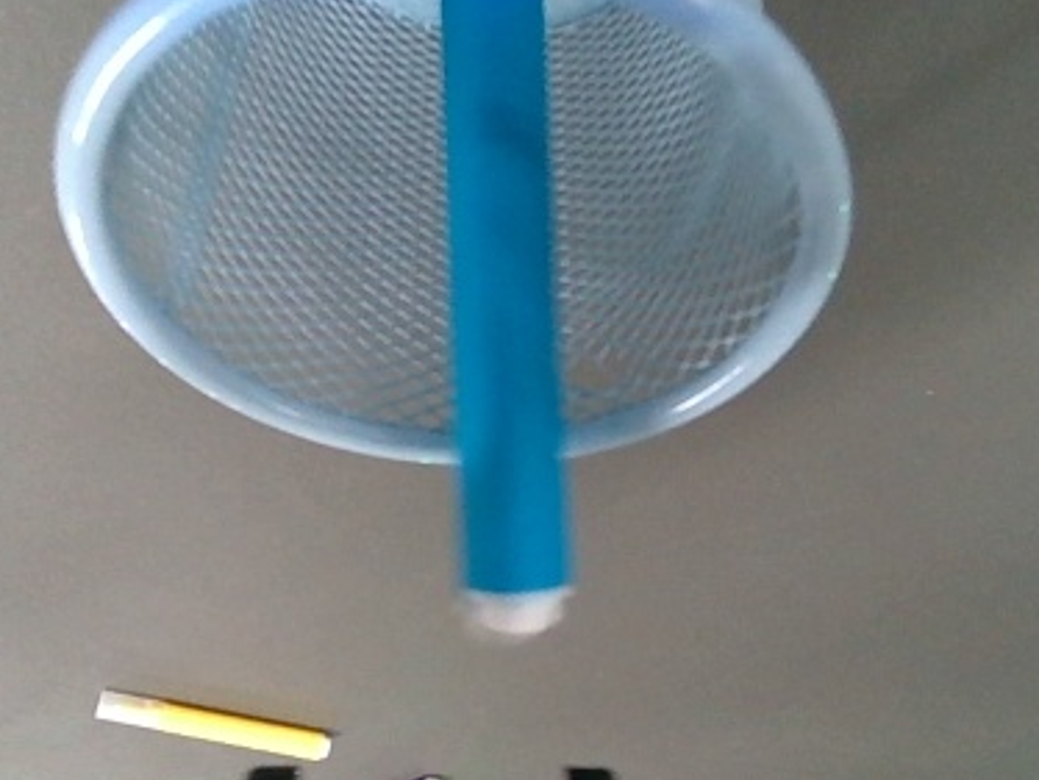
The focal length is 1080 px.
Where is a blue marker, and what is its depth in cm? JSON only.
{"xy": [501, 265], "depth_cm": 13.5}
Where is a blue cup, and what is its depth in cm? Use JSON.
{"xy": [251, 209], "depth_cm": 15.8}
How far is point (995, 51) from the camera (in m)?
0.208
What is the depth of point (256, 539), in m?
0.418
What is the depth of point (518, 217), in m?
0.135
